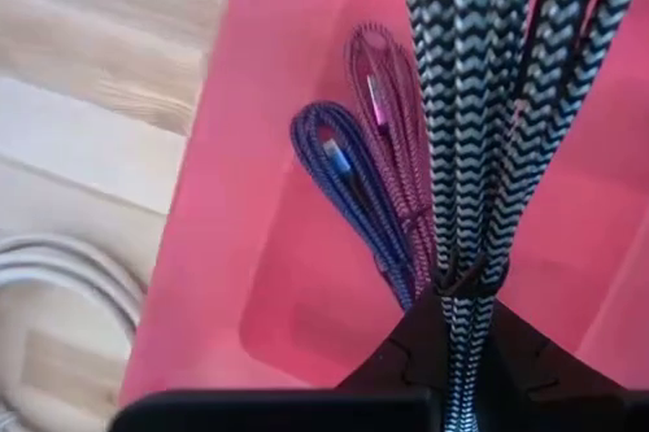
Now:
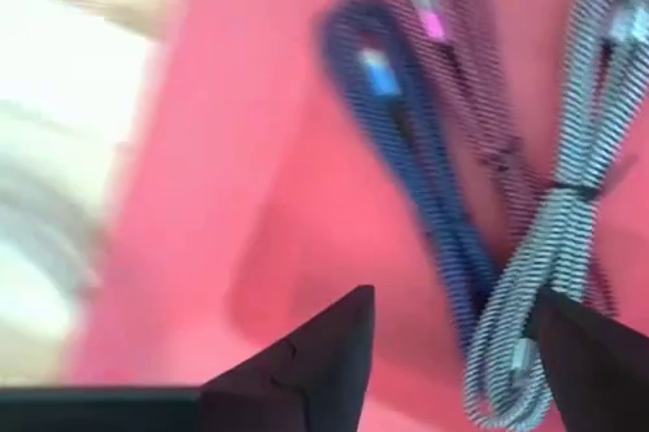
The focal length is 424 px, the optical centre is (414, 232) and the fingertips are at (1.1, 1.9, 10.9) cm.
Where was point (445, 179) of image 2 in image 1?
[391, 231]
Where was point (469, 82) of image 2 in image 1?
[397, 156]
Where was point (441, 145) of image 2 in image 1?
[385, 206]
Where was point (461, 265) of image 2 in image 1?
[408, 294]
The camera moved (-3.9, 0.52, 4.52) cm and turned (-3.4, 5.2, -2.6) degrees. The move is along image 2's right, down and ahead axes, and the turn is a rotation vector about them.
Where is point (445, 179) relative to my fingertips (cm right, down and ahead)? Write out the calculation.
Match in image 1: (391, 231)
Lens distortion: small
With the camera's turn undone = (391, 231) rotated by (3.4, -5.2, 2.6) degrees = (353, 204)
Parallax in x = 353 − 445 = -92 px
Pixels from centre = 353 − 414 = -61 px
Depth = (focal length × move right − pixels from centre × move ahead) / parallax = (424 × (-3.9) − (-61) × 4.52) / (-92) = (-1653.6 − (-275.72)) / (-92) = -1377.88 / (-92) = 15.0 cm
Right of the camera = (x − centre x) × depth / focal length = (445 − 414) × 15.0 / 424 = 1.1 cm
Down from the camera = (y − centre y) × depth / focal length = (179 − 232) × 15.0 / 424 = -1.9 cm
From the fingertips = (right, down, depth) − fingertips = (1.1, -1.9, 15.0) − (1.1, 1.9, 10.9) = (0.0, -3.8, 4.1) cm
Between the fingers? no
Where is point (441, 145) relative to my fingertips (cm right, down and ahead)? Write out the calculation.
Match in image 1: (385, 206)
Lens distortion: small
With the camera's turn undone = (385, 206) rotated by (3.4, -5.2, 2.6) degrees = (348, 178)
Parallax in x = 348 − 441 = -93 px
Pixels from centre = 348 − 414 = -66 px
Depth = (focal length × move right − pixels from centre × move ahead) / parallax = (424 × (-3.9) − (-66) × 4.52) / (-93) = (-1653.6 − (-298.32)) / (-93) = -1355.28 / (-93) = 14.6 cm
Right of the camera = (x − centre x) × depth / focal length = (441 − 414) × 14.6 / 424 = 0.9 cm
Down from the camera = (y − centre y) × depth / focal length = (145 − 232) × 14.6 / 424 = -3.0 cm
From the fingertips = (right, down, depth) − fingertips = (0.9, -3.0, 14.6) − (1.1, 1.9, 10.9) = (-0.2, -4.9, 3.7) cm
Between the fingers? no
